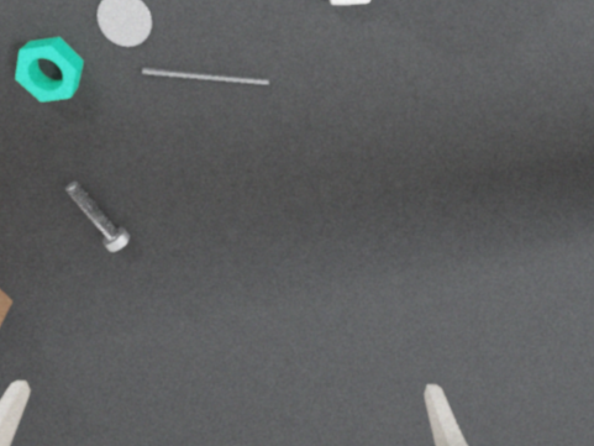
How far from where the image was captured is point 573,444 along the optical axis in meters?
0.51

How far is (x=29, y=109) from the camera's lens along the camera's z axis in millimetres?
248

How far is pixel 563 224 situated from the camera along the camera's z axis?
33.2cm

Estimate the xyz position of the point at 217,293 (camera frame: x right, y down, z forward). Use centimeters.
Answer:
(-5.5, 4.8, 34.2)

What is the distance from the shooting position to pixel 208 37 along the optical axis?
236mm

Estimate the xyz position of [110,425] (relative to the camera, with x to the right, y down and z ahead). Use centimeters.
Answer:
(-16.2, 17.5, 42.7)

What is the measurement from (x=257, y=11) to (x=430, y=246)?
0.614 feet

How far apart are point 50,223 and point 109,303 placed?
7.5 cm

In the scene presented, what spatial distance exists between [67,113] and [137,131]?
0.122 feet

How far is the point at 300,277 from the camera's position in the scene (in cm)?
33.9

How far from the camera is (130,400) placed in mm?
408

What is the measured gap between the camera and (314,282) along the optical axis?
34.3cm

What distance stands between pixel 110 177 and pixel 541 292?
1.002 ft

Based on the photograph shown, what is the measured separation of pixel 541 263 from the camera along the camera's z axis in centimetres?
35.2
